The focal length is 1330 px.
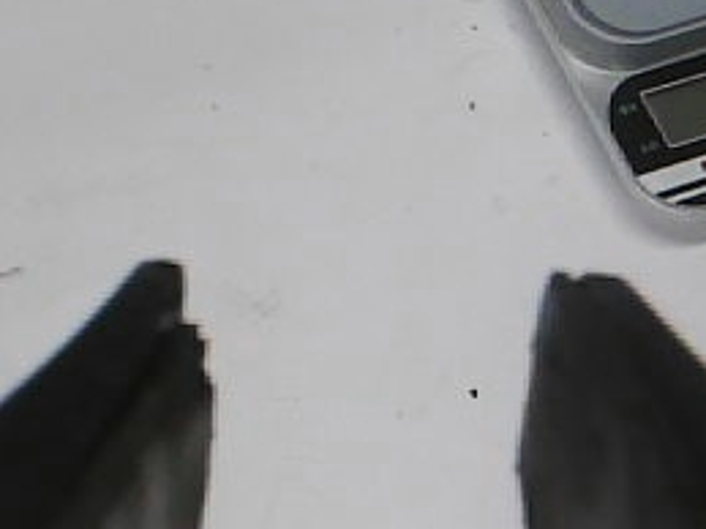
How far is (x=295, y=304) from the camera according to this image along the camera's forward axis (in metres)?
0.400

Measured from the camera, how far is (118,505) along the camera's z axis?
0.092 metres

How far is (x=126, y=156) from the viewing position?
419 millimetres

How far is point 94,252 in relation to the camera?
15.92 inches

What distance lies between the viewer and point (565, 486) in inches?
4.43

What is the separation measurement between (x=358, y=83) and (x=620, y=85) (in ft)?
0.279

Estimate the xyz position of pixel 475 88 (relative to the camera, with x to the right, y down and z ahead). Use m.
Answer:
(0.040, -0.057, 0.435)

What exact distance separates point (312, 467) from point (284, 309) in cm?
4.7

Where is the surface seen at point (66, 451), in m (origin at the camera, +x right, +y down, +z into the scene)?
(-0.018, 0.012, 0.089)

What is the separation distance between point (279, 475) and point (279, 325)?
0.043 meters

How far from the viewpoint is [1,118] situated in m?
0.423

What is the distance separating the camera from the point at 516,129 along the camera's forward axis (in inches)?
16.87

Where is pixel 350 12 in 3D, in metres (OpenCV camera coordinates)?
(-0.001, -0.085, 0.446)

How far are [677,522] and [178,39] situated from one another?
36.9 centimetres

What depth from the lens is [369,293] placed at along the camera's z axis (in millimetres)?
402

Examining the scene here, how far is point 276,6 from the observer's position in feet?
1.465

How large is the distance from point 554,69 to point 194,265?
13.6cm

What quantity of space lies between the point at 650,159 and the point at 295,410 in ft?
0.420
